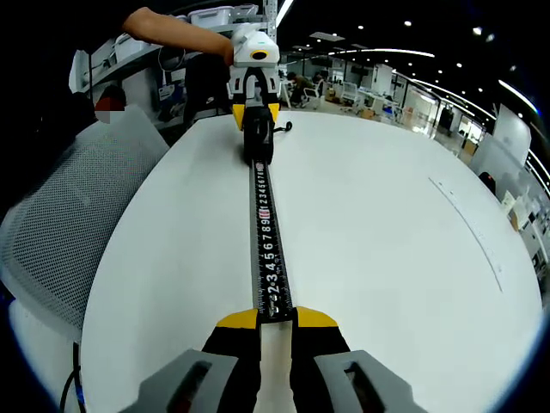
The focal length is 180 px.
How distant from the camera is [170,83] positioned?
5.060 ft

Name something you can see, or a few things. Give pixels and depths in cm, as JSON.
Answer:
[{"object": "blade", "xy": [265, 250], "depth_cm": 15.5}, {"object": "case", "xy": [257, 138], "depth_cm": 24.7}]

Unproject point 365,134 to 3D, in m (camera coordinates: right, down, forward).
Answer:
(0.251, -0.241, 0.433)

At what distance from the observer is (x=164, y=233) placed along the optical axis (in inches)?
6.90

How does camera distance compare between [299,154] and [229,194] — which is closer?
[229,194]

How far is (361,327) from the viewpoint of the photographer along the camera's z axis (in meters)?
0.115

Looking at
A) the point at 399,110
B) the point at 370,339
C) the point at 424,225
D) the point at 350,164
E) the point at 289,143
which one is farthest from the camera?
the point at 399,110

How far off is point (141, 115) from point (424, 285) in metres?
0.564

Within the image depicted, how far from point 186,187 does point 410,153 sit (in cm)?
53.7

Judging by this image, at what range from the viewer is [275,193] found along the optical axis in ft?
0.740

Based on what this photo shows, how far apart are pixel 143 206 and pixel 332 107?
473.3cm

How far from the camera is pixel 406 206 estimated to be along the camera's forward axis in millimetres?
218

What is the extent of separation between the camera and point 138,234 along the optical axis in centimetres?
17.2

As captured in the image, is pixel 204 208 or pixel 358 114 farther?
pixel 358 114

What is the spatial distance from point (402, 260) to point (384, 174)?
18.2cm

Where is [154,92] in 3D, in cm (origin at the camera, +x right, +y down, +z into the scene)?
(-164.1, -169.4, 155.8)

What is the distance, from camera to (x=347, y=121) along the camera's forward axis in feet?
1.705

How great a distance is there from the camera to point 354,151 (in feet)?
1.091
